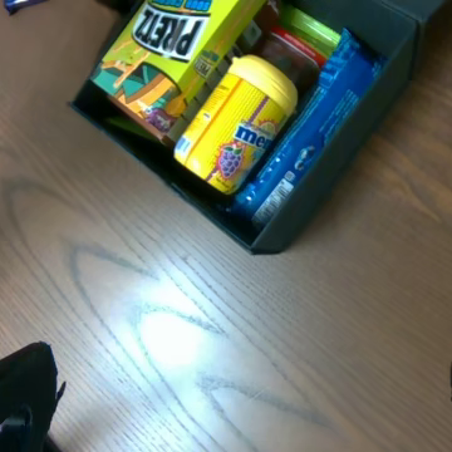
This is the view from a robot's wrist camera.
Length of the yellow can @ (241,118) (longest side)? A rough figure will do.
=> About 4 in.
If you stretched a string from the blue packet @ (353,68) straight to the yellow-green Pretz packet @ (180,35), how long would it be? A rough figure will do.
=> About 5 in.
Find the true width of the yellow can @ (241,118). A rough figure will do.
=> About 2 in.
Quick check: how far is the box @ (386,23) from the yellow can @ (241,118)? A rough figure will do.
=> About 5 in.
